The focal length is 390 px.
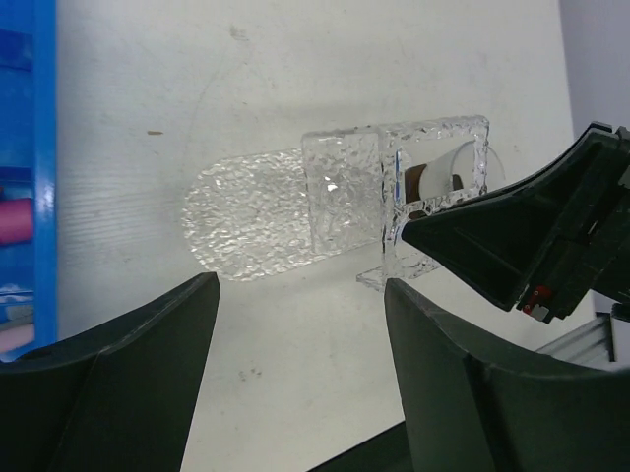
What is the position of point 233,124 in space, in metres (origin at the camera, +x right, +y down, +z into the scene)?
(-0.074, -0.109, 0.363)

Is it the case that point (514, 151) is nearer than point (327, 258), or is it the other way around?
point (327, 258)

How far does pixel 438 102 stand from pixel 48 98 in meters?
0.439

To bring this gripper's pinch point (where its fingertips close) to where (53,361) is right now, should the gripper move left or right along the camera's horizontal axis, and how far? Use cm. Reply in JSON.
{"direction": "left", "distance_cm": 4.1}

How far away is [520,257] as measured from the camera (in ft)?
0.685

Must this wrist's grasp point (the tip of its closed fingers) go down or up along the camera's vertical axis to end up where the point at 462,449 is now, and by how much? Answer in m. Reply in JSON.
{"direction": "down", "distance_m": 0.023}

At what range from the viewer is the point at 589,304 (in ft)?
2.284

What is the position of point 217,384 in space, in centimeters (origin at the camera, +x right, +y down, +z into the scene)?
(-8.6, 13.0, 34.7)

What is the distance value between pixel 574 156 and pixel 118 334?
195mm

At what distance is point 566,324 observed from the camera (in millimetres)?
653

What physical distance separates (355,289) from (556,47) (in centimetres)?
59.0

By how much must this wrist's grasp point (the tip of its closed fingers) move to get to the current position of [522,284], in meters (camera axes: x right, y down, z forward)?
(0.115, 0.006, 0.053)

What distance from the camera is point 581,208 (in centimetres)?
17.7

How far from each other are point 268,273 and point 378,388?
19.3cm

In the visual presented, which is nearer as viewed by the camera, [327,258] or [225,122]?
[225,122]

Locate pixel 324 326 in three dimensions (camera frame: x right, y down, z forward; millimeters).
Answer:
(12, 91, 406)

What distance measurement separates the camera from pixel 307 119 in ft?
1.326

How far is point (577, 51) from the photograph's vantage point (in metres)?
0.688

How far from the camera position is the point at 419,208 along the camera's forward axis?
38.1 centimetres

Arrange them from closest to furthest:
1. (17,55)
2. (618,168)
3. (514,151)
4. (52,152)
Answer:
1. (618,168)
2. (52,152)
3. (17,55)
4. (514,151)

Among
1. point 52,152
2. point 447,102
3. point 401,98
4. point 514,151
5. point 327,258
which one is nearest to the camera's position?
point 52,152

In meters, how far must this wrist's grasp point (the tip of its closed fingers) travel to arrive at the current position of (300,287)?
0.247

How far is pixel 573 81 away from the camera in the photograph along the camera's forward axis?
69.8 cm

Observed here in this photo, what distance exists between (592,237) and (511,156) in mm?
457

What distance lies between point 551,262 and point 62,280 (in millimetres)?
325

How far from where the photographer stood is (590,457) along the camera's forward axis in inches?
1.70
